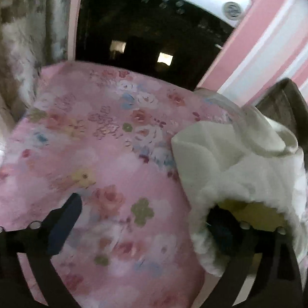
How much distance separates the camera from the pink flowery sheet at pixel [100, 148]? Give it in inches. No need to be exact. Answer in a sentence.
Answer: The pink flowery sheet at pixel [100, 148] sits 7 inches from the camera.
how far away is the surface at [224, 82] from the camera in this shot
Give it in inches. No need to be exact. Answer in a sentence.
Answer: Measured from the camera, the surface at [224, 82] is 28 inches away.
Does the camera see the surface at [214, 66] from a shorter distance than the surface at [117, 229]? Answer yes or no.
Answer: no
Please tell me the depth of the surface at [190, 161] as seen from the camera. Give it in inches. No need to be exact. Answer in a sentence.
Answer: Along the camera's viewing axis, the surface at [190, 161] is 7 inches out.
